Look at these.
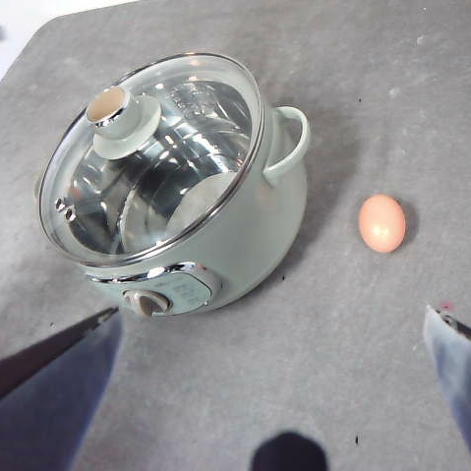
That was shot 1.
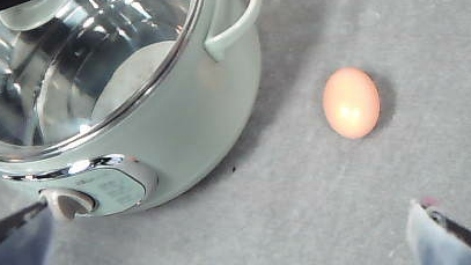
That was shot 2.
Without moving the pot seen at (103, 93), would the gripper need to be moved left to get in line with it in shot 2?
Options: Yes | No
Yes
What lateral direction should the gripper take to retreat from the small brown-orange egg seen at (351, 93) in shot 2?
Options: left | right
left
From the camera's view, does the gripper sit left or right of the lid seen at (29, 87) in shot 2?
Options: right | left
right
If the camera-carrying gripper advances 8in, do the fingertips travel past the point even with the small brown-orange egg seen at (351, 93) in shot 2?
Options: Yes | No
No
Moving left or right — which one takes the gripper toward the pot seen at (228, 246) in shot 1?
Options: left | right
left
